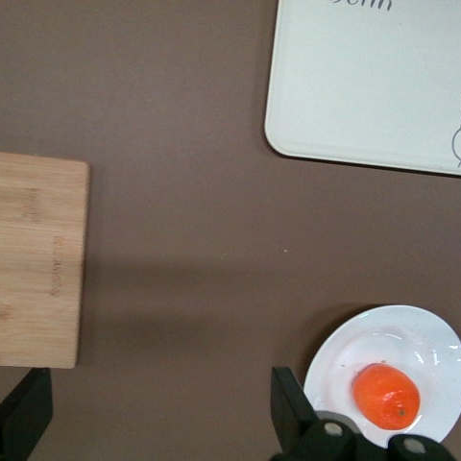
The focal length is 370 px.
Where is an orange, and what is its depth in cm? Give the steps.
Location: (386, 396)
Edges: (366, 417), (406, 376)
Size in pixels = √((406 - 366)² + (417 - 376)²) = 57 px
Physical size ≈ 7.2 cm
Depth = focal length × physical size / size in pixels = 370 × 7.2 / 57 = 46.7 cm
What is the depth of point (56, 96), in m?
0.403
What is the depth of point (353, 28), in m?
0.432
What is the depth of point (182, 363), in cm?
45.9
